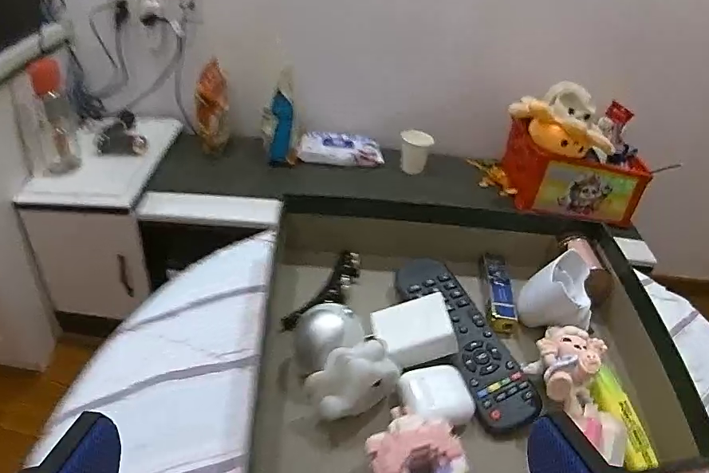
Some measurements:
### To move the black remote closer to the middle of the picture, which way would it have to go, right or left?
Left

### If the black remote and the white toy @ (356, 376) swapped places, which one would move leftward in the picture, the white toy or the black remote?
The black remote

